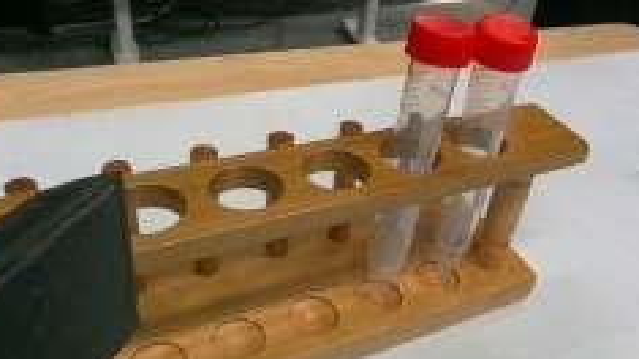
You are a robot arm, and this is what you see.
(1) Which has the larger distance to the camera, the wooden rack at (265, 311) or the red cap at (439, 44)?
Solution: The wooden rack
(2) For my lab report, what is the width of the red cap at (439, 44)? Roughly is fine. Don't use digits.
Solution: Two centimetres
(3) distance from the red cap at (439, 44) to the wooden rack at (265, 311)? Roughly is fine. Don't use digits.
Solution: Twelve centimetres
